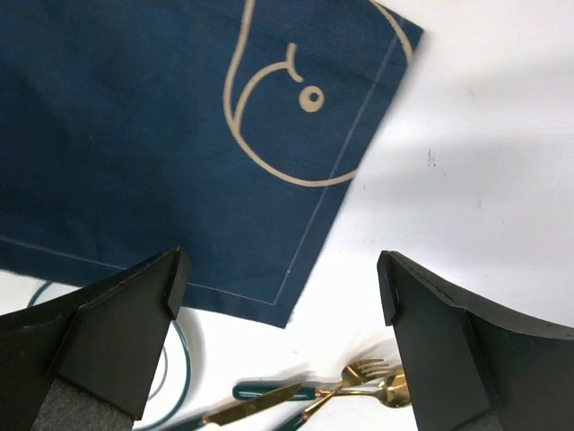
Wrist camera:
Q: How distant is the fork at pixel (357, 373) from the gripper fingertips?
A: Approximately 220 mm.
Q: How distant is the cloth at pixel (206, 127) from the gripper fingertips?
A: Approximately 189 mm.
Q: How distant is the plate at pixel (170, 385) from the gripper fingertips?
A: Approximately 288 mm.
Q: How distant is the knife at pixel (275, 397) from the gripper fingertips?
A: Approximately 235 mm.
